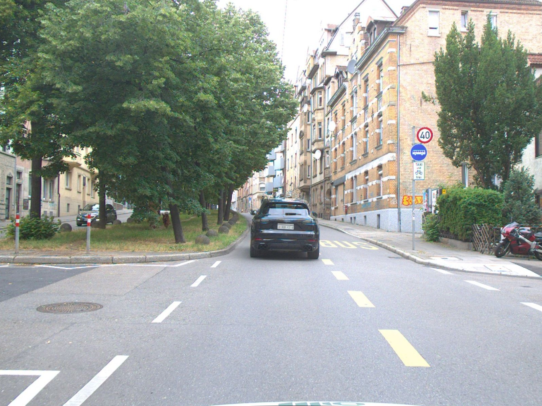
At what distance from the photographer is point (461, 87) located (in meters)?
21.9

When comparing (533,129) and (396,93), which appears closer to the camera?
(533,129)

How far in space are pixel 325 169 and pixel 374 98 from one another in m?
18.3

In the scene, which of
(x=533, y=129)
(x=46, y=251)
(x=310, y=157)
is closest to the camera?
(x=46, y=251)

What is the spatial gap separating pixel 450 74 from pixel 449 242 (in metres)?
6.53

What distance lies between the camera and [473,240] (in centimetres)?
1974

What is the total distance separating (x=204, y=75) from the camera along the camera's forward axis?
18.5 metres

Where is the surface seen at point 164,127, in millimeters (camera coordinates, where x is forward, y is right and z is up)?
(16846, -3242, 2200)

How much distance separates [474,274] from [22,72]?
46.5 ft

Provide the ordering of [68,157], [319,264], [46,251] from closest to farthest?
[319,264] < [46,251] < [68,157]

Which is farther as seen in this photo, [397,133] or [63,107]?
[397,133]

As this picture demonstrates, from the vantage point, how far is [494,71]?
2025cm

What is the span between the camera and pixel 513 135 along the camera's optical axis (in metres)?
21.0

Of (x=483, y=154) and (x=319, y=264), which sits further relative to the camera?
(x=483, y=154)

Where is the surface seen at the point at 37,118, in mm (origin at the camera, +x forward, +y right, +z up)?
(16053, -6729, 2321)

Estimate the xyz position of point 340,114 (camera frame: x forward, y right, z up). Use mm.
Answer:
(49179, 6270, 7601)

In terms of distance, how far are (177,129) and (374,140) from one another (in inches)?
815

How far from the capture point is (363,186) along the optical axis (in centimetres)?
3969

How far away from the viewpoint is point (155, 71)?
15.4m

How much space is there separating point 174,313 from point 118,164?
8.74 m

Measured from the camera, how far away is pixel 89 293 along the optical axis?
9073 millimetres

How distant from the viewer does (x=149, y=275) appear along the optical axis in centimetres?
1144

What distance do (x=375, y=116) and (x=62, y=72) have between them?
82.9 ft
